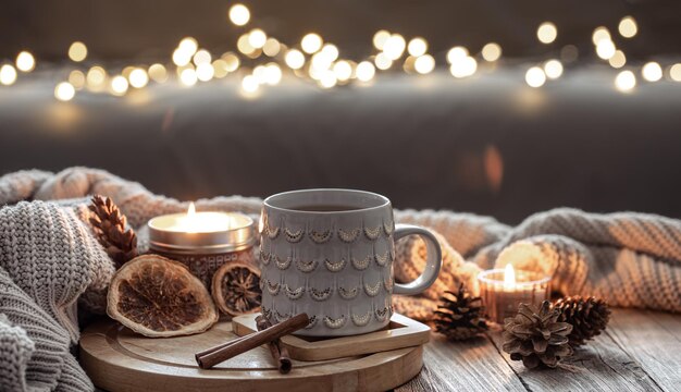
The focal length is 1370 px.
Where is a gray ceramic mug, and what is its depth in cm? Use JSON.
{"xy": [335, 259], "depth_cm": 85.7}
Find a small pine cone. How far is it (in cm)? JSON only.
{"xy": [536, 335], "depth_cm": 89.4}
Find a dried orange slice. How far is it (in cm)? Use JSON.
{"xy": [160, 298], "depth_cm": 92.4}
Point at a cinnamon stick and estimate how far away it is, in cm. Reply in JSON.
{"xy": [252, 341], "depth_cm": 84.6}
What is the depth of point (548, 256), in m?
1.029
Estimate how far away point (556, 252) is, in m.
1.029
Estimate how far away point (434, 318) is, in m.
0.987
